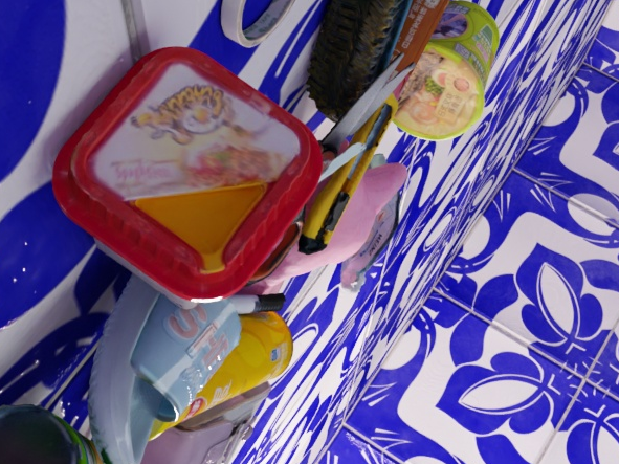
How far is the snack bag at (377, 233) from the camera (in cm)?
99.9
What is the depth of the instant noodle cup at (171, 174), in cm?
53.2
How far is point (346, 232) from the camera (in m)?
0.82
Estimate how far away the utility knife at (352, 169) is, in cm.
78.8
